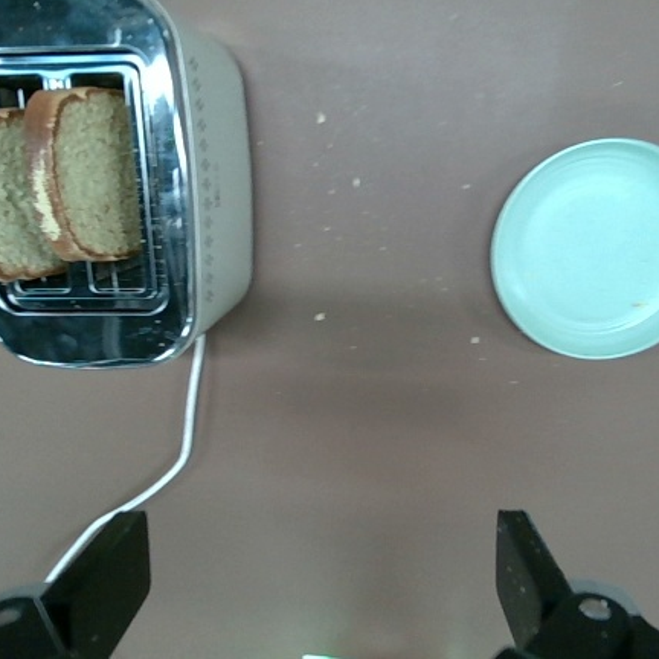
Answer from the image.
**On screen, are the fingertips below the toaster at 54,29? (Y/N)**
Y.

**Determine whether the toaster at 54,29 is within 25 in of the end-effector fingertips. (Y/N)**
Y

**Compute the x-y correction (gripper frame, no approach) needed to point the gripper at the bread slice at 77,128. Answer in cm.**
It's 15.6 cm left and 14.5 cm up in the gripper's frame.

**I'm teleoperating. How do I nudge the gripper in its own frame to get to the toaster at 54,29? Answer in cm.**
The TCP reaches the toaster at 54,29 after a tool-frame translation of 17.5 cm left, 20.7 cm up and 20.7 cm forward.

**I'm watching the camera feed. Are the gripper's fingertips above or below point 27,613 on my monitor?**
The gripper's fingertips appear above point 27,613 in the photo.

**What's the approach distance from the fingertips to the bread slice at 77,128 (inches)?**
Something like 7.5 in.

